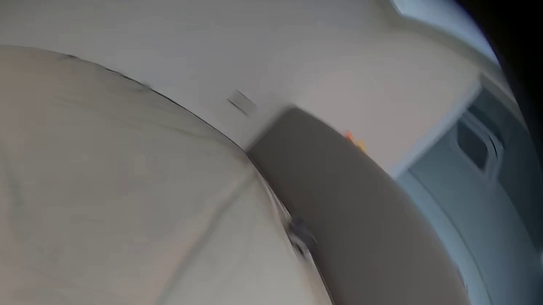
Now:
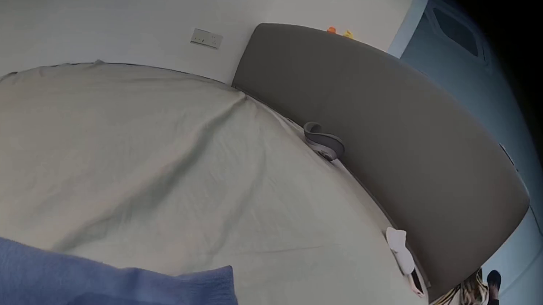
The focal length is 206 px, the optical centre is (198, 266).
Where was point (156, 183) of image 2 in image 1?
[181, 253]
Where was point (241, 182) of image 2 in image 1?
[230, 264]
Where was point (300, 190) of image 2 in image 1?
[266, 277]
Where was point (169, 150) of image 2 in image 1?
[192, 226]
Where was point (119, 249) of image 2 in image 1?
[158, 293]
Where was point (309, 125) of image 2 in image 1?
[295, 218]
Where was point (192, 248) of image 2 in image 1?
[194, 304]
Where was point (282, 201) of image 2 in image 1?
[251, 283]
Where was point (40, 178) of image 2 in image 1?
[109, 217]
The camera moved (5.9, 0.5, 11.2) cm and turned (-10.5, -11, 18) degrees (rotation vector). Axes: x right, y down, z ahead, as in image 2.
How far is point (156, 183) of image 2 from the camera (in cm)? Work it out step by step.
Match in image 1: (181, 253)
Lens distortion: too large to triangulate
Depth by eye ≈ 18.4 cm
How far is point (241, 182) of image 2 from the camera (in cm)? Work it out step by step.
Match in image 1: (230, 264)
Lens distortion: too large to triangulate
Depth by eye ≈ 23.3 cm
